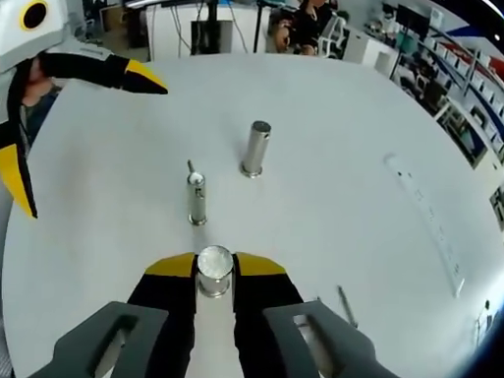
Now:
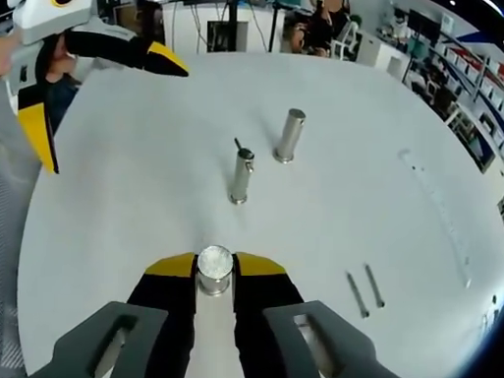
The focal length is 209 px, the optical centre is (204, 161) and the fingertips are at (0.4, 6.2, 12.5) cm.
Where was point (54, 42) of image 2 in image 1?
[28, 67]
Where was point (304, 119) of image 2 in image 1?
[269, 133]
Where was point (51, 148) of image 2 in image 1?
[25, 184]
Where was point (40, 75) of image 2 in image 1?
[14, 106]
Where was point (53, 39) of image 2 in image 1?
[26, 65]
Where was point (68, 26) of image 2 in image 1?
[41, 49]
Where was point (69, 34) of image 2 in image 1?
[43, 57]
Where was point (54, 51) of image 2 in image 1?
[29, 76]
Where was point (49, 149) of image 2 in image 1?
[23, 187]
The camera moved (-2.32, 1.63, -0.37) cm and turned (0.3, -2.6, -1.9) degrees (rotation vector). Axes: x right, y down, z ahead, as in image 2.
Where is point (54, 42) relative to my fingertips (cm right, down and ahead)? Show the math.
Same point in image 1: (28, 67)
Lens distortion: large, but it has little effect on this depth
Corrected for the turn = (28, 67) rotated by (-0.3, 2.6, 1.9) degrees = (47, 66)
Shift in y = 66 − 42 = 24 px
Pixels from centre = 66 − 161 = -95 px
Depth = (focal length × move down − pixels from centre × move ahead) / shift = (209 × 1.63 − (-95) × (-0.37)) / 24 = (340.67 − 35.15) / 24 = 305.52 / 24 = 12.7 cm
Right of the camera ≈ -13.4 cm
Down from the camera ≈ -10.6 cm
From the fingertips = (right, down, depth) − fingertips = (-13.4, -10.6, 12.7) − (0.4, 6.2, 12.5) = (-13.8, -16.8, 0.2) cm
Between the fingers? no
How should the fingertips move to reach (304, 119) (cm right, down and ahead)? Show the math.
Same point in image 1: (269, 133)
Lens distortion: too large to triangulate
Estimated depth ≈ 19.4 cm
Right of the camera ≈ 10.2 cm
Down from the camera ≈ -4.3 cm
From the fingertips = (right, down, depth) − fingertips = (10.2, -4.3, 19.4) − (0.4, 6.2, 12.5) = (9.8, -10.5, 6.9) cm
Between the fingers? no
